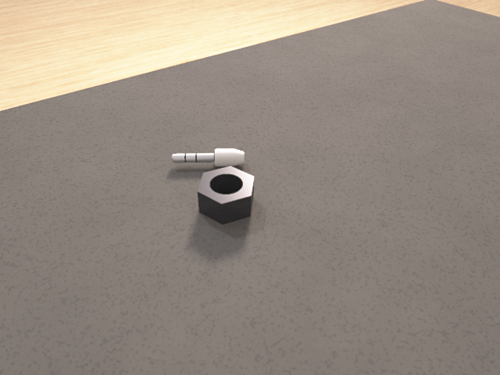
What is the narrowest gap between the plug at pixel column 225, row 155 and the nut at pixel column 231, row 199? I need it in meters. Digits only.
0.019
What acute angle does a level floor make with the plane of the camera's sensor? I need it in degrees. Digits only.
51
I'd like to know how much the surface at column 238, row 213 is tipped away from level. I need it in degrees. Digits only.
90
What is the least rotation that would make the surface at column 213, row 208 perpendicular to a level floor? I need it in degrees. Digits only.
0
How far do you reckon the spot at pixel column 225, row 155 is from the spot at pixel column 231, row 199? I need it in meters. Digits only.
0.055
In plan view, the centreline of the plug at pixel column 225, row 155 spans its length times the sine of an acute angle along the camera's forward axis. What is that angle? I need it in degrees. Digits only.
3
